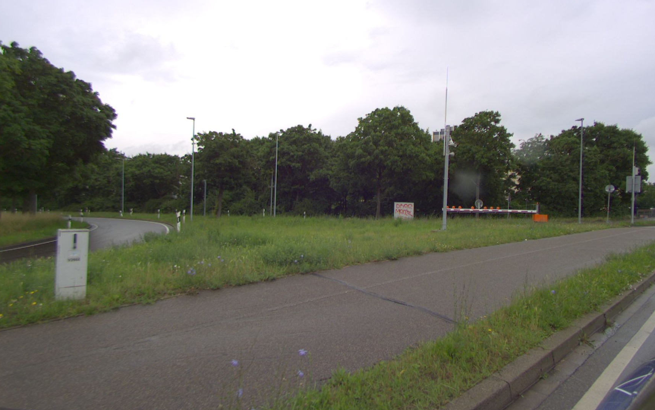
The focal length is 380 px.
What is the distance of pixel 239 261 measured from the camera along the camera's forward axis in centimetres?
718

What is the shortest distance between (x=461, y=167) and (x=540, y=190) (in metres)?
13.2

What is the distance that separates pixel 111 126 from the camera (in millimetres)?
25748

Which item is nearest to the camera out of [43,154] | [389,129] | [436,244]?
[436,244]

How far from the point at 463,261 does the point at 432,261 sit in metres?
0.76

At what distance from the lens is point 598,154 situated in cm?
4472

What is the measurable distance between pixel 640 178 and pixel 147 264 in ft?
164

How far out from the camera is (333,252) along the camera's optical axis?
857 cm

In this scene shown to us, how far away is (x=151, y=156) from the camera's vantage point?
7159 centimetres

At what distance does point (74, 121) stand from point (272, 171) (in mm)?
28756

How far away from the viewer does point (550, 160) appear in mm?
45578

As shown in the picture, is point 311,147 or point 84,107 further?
point 311,147

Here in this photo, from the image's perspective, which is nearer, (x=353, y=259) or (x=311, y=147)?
(x=353, y=259)

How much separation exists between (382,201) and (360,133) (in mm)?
11315

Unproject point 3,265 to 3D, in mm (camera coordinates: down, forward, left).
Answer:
(988, 6382, 5529)

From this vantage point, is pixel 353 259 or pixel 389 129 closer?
pixel 353 259

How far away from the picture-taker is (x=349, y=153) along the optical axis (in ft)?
138

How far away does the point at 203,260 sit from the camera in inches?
275

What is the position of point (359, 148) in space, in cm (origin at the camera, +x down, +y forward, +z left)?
(-583, 4049, -340)

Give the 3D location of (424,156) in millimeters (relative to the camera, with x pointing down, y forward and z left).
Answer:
(-4887, 39383, -10132)

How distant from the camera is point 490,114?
133 ft

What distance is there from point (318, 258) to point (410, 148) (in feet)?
110

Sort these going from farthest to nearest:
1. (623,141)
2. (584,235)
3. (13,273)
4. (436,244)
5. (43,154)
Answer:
(623,141) → (43,154) → (584,235) → (436,244) → (13,273)
